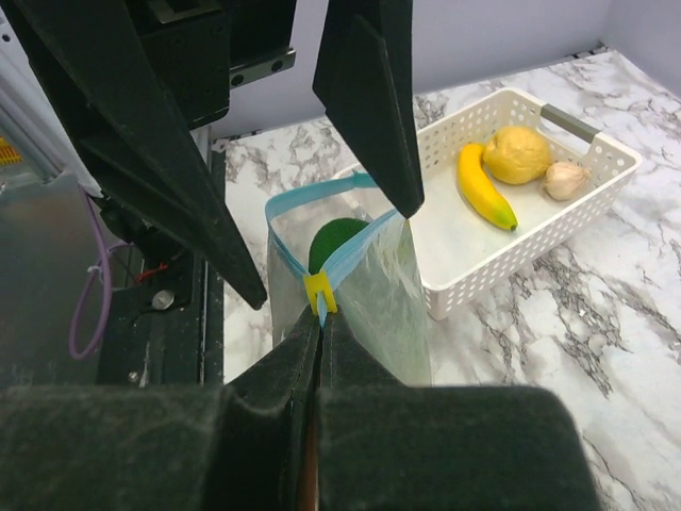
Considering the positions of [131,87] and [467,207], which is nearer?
[131,87]

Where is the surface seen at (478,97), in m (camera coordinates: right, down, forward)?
(0.227, -0.270, 0.699)

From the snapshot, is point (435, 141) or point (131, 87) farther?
point (435, 141)

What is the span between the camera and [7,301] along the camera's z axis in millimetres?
587

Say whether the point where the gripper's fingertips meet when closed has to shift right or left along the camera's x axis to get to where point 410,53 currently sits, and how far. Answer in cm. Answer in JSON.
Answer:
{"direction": "right", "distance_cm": 3.0}

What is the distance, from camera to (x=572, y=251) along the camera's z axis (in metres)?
0.491

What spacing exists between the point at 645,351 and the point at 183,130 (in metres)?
0.471

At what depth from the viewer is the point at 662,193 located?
0.522 metres

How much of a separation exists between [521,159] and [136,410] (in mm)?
560

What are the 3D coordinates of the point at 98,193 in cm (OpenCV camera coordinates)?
(-27.2, -7.2, 46.0)

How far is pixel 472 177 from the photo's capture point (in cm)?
54.2

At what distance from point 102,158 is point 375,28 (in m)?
0.101

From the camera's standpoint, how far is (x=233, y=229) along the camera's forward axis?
130mm

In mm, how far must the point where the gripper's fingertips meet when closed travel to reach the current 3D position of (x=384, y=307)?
58

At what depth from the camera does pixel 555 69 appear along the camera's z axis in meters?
0.716

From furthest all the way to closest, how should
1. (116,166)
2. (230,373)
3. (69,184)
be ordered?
(69,184)
(230,373)
(116,166)

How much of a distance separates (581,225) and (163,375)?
1.703 ft

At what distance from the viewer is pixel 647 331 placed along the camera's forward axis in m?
0.421

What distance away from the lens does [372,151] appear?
0.576ft

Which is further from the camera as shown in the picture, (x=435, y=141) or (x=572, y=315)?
(x=435, y=141)

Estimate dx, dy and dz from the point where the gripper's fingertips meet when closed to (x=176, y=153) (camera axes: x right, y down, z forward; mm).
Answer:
(-40, -48, -34)

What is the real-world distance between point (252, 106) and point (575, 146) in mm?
528

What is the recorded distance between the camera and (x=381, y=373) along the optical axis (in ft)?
0.282

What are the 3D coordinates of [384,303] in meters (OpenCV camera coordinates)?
(0.020, 0.022, 0.201)

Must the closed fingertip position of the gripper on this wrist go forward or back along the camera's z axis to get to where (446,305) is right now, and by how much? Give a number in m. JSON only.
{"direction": "forward", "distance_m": 0.288}

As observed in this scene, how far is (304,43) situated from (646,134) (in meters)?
0.534

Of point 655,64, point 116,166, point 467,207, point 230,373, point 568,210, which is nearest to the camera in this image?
point 116,166
